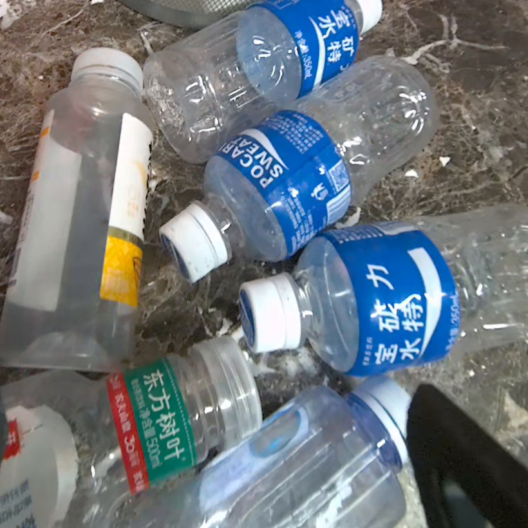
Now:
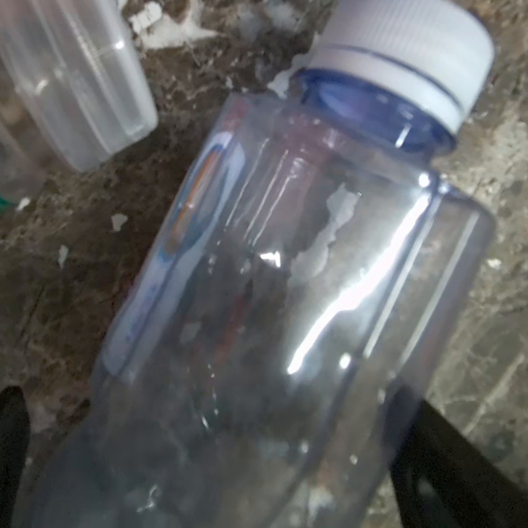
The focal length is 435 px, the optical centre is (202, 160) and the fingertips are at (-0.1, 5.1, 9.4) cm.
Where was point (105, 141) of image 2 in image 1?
[244, 432]
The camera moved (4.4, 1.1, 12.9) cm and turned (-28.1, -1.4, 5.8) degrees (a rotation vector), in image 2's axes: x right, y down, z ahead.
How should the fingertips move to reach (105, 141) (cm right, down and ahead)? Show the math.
In image 1: (244, 432)
Lens distortion: small
Corrected for the turn = (244, 432) rotated by (28.1, 1.4, -5.8) degrees = (261, 185)
Parallax in x = 261 - 105 = 156 px
Pixels from centre = 261 - 202 = 59 px
Depth = (focal length * move right - pixels from centre * move ahead) / parallax = (435 * 4.4 - 59 * 12.9) / 156 = (1914 - 761.1) / 156 = 1152.9 / 156 = 7.4 cm
Right of the camera = (x - centre x) * depth / focal length = (105 - 202) * 7.4 / 435 = -1.7 cm
Down from the camera = (y - centre y) * depth / focal length = (141 - 160) * 7.4 / 435 = -0.3 cm
Offset = (right, down, depth) - fingertips = (-1.7, -0.3, 7.4) - (-0.1, 5.1, 9.4) = (-1.6, -5.4, -2.0) cm
Is that point where the fingertips would close? no
